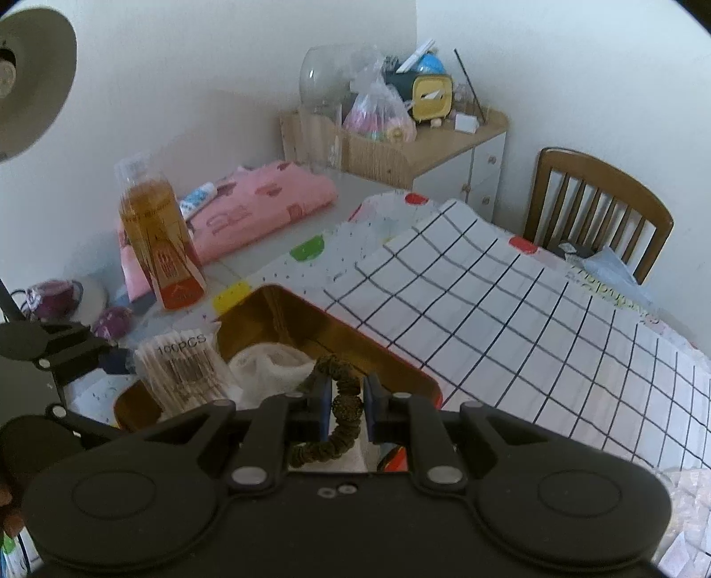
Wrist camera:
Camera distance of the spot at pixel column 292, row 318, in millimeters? about 298 mm
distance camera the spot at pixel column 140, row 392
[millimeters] about 220 mm
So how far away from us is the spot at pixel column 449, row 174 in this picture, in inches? about 26.0 in
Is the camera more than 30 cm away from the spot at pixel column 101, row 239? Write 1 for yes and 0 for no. 1
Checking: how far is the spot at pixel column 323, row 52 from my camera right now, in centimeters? about 55.1 cm
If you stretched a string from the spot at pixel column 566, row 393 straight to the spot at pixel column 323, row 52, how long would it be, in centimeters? about 72.7 cm
